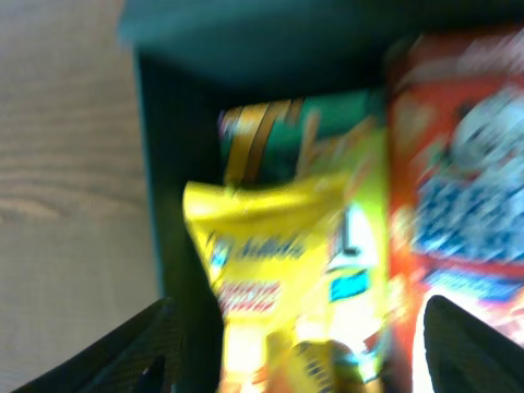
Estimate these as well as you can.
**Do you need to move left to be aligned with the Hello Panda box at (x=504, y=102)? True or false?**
False

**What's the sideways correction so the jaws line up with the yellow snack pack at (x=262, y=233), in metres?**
It comes to 0.012 metres to the left.

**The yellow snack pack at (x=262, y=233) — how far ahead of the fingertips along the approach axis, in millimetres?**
The yellow snack pack at (x=262, y=233) is 39 millimetres ahead.

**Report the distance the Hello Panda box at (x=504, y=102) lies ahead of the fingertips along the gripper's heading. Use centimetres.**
Approximately 4.6 centimetres.

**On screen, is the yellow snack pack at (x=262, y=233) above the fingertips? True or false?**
True.

